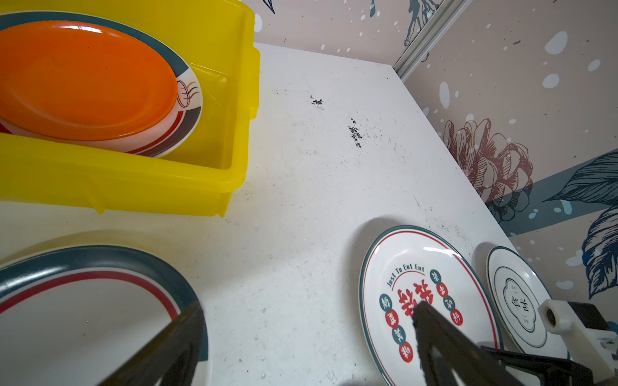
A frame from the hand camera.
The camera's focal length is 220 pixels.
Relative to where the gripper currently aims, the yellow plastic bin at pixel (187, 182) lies 3.2 inches to the left and 0.9 inches up.
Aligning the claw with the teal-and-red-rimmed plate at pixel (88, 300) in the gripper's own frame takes 6.5 inches to the left and 2.3 inches down.
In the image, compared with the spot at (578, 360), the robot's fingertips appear higher.
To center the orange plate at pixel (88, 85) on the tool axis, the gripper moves 8.5 inches to the left and 3.0 inches up.
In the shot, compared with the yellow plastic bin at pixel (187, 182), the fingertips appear lower.
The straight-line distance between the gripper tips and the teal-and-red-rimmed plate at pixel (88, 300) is 7.2 inches.
